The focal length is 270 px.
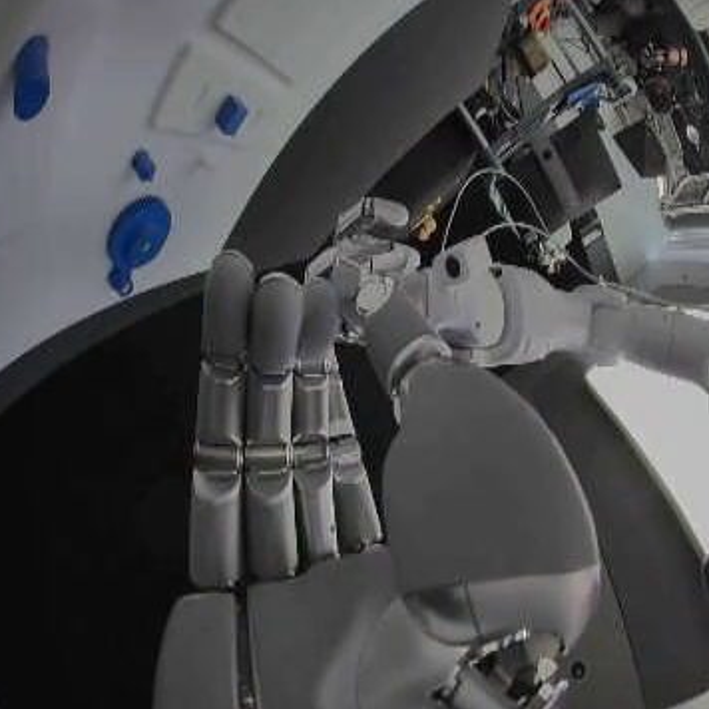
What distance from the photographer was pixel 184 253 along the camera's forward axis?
11.11 inches

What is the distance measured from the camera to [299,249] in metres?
0.649

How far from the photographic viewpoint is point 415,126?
0.513 meters

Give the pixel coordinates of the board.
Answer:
(136, 237)

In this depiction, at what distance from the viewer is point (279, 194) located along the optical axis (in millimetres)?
376

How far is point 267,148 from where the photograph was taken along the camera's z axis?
26.7 cm

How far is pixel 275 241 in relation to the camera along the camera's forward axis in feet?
1.644

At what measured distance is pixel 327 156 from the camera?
0.388m

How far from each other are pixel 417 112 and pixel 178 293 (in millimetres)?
493

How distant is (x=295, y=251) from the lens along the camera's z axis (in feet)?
2.082

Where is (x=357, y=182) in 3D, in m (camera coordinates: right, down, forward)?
(0.001, -0.314, 0.575)

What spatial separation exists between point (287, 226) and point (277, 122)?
25.4 centimetres

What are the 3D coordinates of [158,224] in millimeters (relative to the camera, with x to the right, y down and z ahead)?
(-170, -94, 194)
